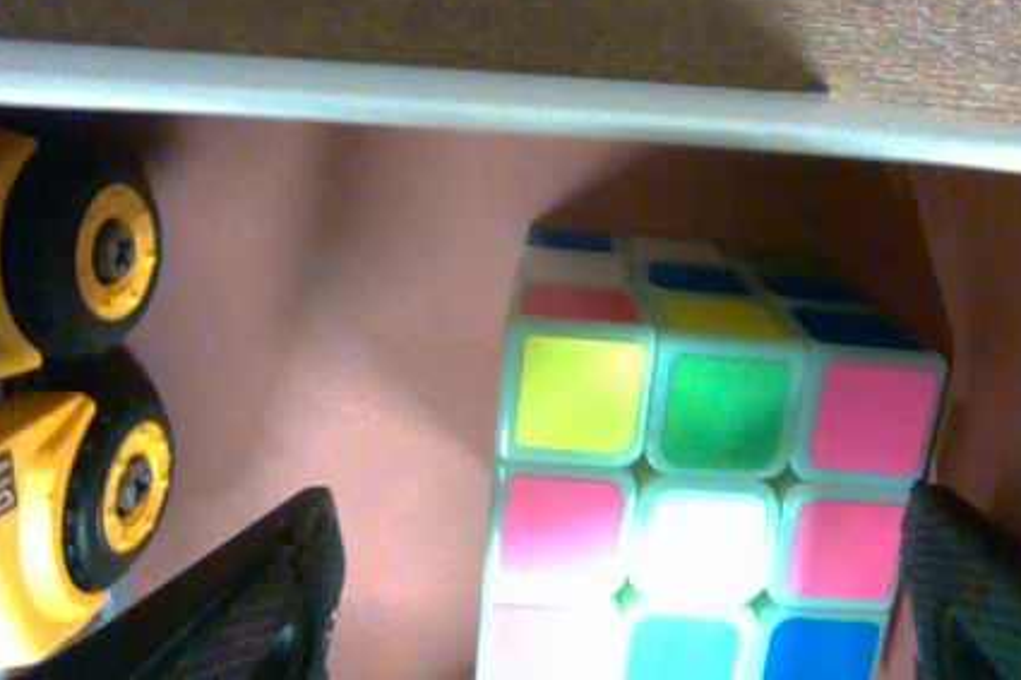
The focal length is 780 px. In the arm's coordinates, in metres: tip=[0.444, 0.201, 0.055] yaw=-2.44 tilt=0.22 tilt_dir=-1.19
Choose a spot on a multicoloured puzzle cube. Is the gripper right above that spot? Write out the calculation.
Multicoloured puzzle cube: pixel (719, 407)
Spot straight below the gripper: (599, 513)
Gap right in the picture: about 0.014 m
Gap up in the picture: about 0.014 m
Picture right, in the arm's axes = (cos(yaw), sin(yaw)) = (cos(-2.44), sin(-2.44)) = (-0.764, -0.645)
Picture up, in the arm's axes = (-sin(yaw), cos(yaw)) = (0.645, -0.764)
Move = gap right * picture right + gap up * picture up = 0.014 * (-0.764, -0.645) + 0.014 * (0.645, -0.764) = (-0.002, -0.020) m
Target = tip + move = (0.444, 0.201) + (-0.002, -0.020) = (0.442, 0.181) m
Length of the move = sqrt((-0.002)^2 + (-0.020)^2) = 0.02010 m
Lined up (within 0.02 m)? 0.02010 >= 0.02, so no
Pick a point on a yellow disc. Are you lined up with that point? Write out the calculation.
Yellow disc: pixel (121, 210)
Spot straight below the gripper: (599, 513)
Gap right in the picture: about -0.070 m
Gap up in the picture: about 0.034 m
Picture right, in the arm's axes = (cos(yaw), sin(yaw)) = (cos(-2.44), sin(-2.44)) = (-0.764, -0.645)
Picture up, in the arm's axes = (-sin(yaw), cos(yaw)) = (0.645, -0.764)
Move = gap right * picture right + gap up * picture up = -0.070 * (-0.764, -0.645) + 0.034 * (0.645, -0.764) = (0.075, 0.019) m
Target = tip + move = (0.444, 0.201) + (0.075, 0.019) = (0.519, 0.220) m
Length of the move = sqrt(0.075^2 + 0.019^2) = 0.077 m
Lined up (within 0.02 m)? 0.077 >= 0.02, so no
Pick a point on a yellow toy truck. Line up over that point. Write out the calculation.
Yellow toy truck: pixel (3, 416)
Spot straight below the gripper: (599, 513)
Gap right in the picture: about -0.088 m
Gap up in the picture: about 0.003 m
Picture right, in the arm's axes = (cos(yaw), sin(yaw)) = (cos(-2.44), sin(-2.44)) = (-0.764, -0.645)
Picture up, in the arm's axes = (-sin(yaw), cos(yaw)) = (0.645, -0.764)
Move = gap right * picture right + gap up * picture up = -0.088 * (-0.764, -0.645) + 0.003 * (0.645, -0.764) = (0.069, 0.054) m
Target = tip + move = (0.444, 0.201) + (0.069, 0.054) = (0.513, 0.255) m
Length of the move = sqrt(0.069^2 + 0.054^2) = 0.088 m
Already lined up (within 0.02 m)? 0.088 >= 0.02, so no
